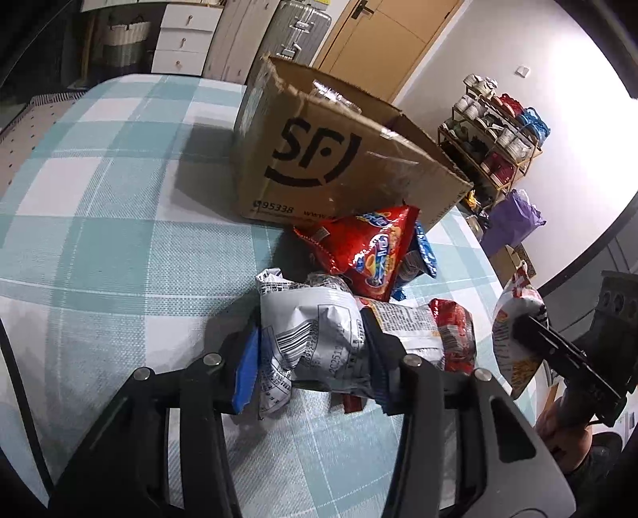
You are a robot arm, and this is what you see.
Prompt: Estimate how far from the lens pixel (383, 385) is. Give it in inches.
Response: About 2.9 inches

Prompt: Work out how far pixel (191, 131) is from pixel (447, 183). Give it in inches.
Response: About 13.0 inches

Prompt: What distance separates pixel (426, 122) from pixel (266, 448)? Give it in inches.
Response: About 118.4 inches

